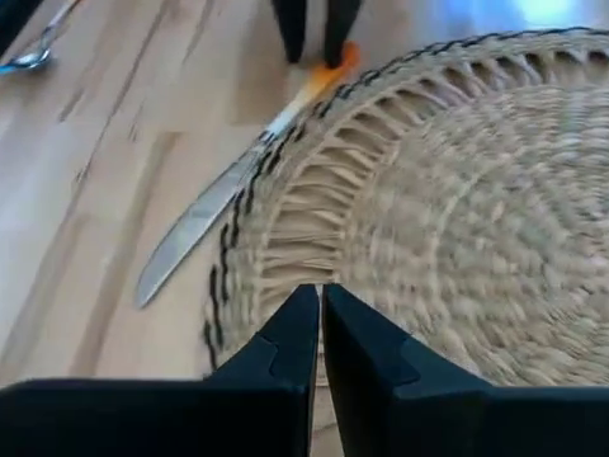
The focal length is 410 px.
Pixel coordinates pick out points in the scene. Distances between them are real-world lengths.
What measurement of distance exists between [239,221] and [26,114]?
0.692ft

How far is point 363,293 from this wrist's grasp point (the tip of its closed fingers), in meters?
0.100

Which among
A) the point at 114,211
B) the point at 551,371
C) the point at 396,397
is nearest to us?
the point at 396,397

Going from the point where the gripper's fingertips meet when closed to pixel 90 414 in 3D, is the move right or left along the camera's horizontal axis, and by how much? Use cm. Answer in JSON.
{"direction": "left", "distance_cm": 2.2}

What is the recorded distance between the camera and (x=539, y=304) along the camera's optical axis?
192 millimetres

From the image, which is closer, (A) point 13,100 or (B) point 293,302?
(B) point 293,302

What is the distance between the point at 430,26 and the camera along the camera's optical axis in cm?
31.6

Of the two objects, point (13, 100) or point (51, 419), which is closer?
point (51, 419)

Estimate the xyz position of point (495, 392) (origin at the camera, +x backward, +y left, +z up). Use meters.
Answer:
(-0.035, -0.016, -0.014)

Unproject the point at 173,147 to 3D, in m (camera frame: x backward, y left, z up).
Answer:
(-0.274, 0.089, 0.055)

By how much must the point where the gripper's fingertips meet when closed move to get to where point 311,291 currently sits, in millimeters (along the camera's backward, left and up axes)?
(11, 3, 5)

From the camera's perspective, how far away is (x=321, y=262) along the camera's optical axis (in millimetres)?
218

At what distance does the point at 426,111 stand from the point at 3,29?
39.0 centimetres

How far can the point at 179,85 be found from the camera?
1.020 feet

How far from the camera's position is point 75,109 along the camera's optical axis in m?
0.306

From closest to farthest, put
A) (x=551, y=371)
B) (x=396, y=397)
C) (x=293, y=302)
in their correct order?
(x=396, y=397) < (x=293, y=302) < (x=551, y=371)

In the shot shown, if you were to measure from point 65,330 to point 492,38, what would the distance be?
0.330 metres

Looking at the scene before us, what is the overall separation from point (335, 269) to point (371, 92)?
13.3 cm

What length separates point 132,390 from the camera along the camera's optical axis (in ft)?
0.109

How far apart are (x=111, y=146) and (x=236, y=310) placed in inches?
6.26

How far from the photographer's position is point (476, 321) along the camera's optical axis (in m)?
0.192

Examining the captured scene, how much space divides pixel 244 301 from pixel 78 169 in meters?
0.159

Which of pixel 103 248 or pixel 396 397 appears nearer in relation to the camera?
pixel 396 397

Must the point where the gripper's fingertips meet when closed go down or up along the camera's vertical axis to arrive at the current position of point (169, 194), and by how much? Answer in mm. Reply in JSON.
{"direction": "up", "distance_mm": 41}

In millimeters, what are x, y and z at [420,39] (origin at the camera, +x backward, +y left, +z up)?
(-308, -85, 139)

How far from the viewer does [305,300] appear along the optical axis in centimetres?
9.2

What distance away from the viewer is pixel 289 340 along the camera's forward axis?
0.232 ft
